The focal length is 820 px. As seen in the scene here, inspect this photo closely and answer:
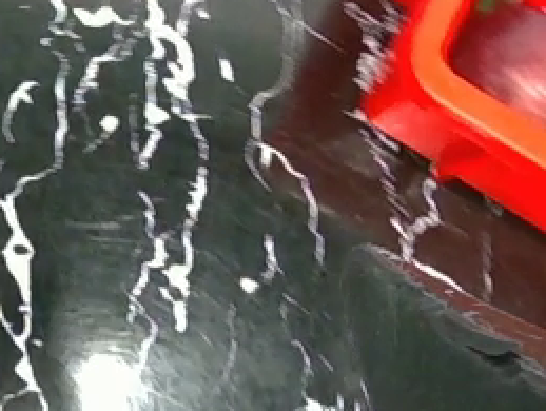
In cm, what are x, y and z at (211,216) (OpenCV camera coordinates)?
(-2.7, 0.4, 35.3)

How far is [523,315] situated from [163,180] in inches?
6.94

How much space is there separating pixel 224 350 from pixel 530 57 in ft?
0.557

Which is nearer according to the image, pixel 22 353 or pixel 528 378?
pixel 528 378

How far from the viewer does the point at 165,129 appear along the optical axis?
0.352 metres

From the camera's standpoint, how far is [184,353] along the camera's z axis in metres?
0.339

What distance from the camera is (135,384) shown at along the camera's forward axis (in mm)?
329

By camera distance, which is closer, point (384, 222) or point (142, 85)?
point (142, 85)

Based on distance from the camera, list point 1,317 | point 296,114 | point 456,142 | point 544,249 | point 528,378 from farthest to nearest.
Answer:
point 544,249 → point 296,114 → point 456,142 → point 1,317 → point 528,378

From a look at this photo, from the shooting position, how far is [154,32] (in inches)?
14.08

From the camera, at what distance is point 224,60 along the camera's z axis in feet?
1.207

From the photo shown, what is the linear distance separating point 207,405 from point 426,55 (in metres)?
0.161

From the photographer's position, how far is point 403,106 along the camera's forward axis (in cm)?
33.4

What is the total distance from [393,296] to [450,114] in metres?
0.191

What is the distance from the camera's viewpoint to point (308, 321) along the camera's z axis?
36.1 cm

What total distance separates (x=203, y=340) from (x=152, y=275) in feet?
0.111

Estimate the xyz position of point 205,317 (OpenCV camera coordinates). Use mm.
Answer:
(-29, 46, 345)

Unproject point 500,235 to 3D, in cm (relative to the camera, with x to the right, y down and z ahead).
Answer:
(10.2, 1.3, 40.2)

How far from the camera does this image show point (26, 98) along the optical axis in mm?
332

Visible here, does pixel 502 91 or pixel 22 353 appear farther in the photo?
pixel 502 91

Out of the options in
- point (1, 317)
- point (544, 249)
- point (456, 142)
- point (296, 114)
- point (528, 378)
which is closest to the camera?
point (528, 378)

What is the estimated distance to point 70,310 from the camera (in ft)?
1.064

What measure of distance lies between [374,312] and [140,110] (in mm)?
225
